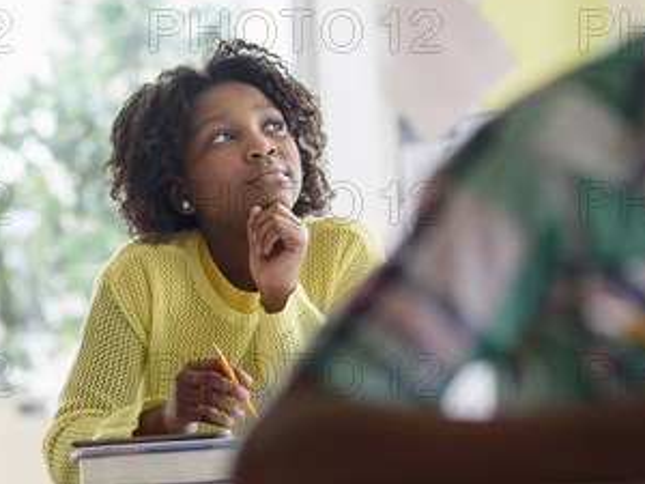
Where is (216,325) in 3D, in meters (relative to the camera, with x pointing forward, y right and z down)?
(2.62, -0.15, 0.12)

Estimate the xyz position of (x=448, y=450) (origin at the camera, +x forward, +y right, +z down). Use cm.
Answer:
(103, 7, 11)

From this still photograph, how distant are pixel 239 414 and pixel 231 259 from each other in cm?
54

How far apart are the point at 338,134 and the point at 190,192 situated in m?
2.01

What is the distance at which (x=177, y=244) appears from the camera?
2741mm

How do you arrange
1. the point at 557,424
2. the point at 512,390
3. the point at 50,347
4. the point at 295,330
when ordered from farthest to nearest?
the point at 50,347
the point at 295,330
the point at 512,390
the point at 557,424

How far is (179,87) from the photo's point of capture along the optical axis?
2852 millimetres

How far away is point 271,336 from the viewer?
259 cm

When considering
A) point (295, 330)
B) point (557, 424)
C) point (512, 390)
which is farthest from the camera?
point (295, 330)

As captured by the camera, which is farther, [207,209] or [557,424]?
[207,209]

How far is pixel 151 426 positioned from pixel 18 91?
2.50 m

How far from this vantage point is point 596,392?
1.20 meters

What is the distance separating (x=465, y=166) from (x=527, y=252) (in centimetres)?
7

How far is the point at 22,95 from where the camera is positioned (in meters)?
4.68

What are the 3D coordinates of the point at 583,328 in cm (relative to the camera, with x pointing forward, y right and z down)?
(119, 17, 5)

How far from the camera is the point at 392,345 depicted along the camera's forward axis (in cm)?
107

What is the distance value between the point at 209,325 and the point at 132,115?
462mm

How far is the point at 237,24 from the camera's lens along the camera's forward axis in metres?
4.84

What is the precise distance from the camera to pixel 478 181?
116cm

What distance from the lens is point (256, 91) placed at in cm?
286

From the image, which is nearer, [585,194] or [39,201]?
[585,194]

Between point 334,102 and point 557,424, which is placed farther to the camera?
point 334,102

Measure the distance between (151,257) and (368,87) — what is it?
213 cm
